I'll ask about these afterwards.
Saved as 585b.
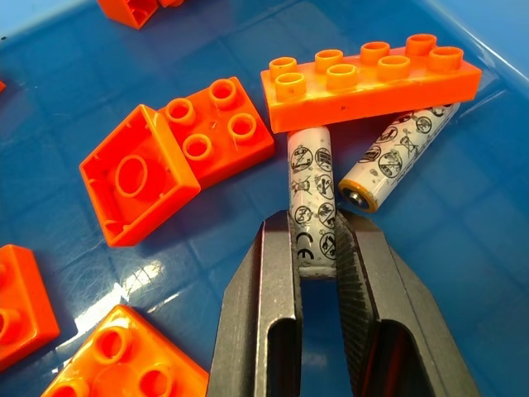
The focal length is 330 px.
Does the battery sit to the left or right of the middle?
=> right
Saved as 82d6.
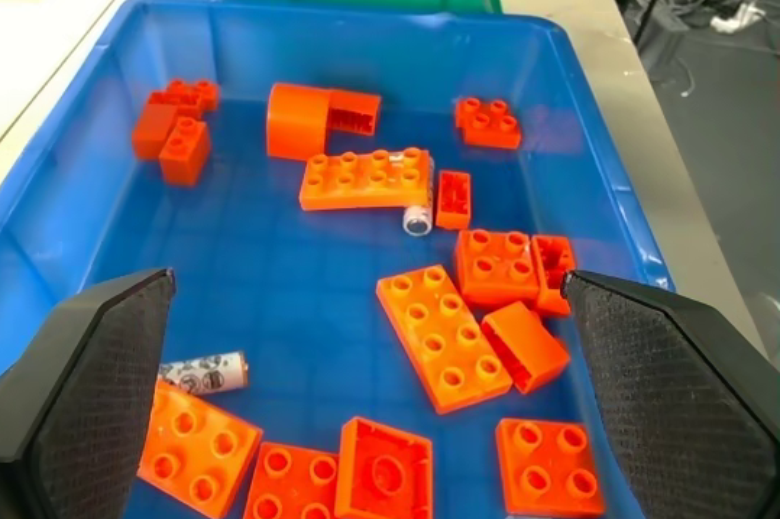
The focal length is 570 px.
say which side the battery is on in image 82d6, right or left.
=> left
